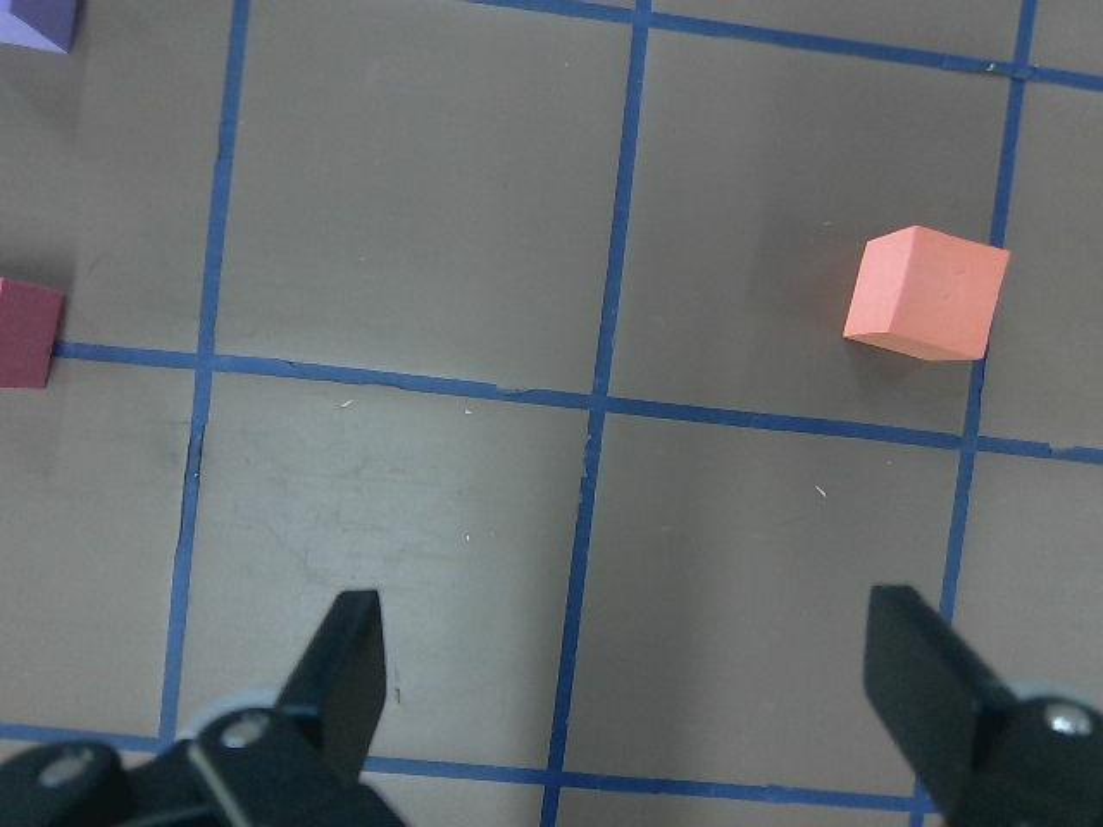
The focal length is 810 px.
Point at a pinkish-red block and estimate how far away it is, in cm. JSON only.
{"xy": [23, 333], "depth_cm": 44.9}
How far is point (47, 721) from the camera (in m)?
0.487
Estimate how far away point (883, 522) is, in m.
0.514
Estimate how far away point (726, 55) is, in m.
0.498
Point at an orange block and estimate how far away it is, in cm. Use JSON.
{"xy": [924, 293], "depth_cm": 44.6}
